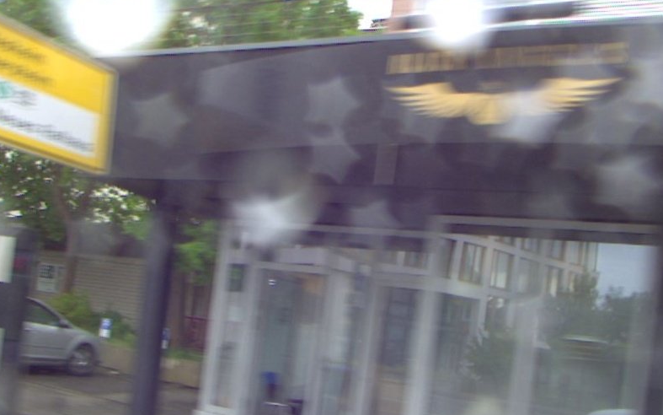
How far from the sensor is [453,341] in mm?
9221

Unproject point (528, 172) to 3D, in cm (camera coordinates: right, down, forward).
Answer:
(176, -29, 764)

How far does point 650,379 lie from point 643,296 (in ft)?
2.55

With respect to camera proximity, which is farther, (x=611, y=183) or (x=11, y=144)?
(x=11, y=144)

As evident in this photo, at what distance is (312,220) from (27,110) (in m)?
4.11

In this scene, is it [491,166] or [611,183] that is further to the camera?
[491,166]

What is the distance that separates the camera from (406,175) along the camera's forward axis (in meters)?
8.14

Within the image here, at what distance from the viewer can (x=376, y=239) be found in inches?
432

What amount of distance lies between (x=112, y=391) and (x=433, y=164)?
870 centimetres

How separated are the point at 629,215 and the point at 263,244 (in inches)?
207

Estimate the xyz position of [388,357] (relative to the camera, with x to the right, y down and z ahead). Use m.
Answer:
(0.75, 1.88, 10.74)

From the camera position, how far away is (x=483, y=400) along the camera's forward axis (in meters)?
9.07

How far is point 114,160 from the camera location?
9.46 meters

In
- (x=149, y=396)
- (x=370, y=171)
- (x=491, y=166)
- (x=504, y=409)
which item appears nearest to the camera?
(x=491, y=166)

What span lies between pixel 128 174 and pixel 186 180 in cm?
67

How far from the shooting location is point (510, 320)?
8.90 metres

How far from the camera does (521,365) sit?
28.2 feet

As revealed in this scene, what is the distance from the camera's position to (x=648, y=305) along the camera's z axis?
321 inches

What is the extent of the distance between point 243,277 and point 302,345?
2.55 m

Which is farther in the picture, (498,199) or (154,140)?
(154,140)

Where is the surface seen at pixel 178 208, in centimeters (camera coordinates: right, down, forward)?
(-205, 2, 1119)

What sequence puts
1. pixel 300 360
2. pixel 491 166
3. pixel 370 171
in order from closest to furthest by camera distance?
pixel 491 166 < pixel 370 171 < pixel 300 360

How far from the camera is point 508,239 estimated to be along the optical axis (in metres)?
8.98
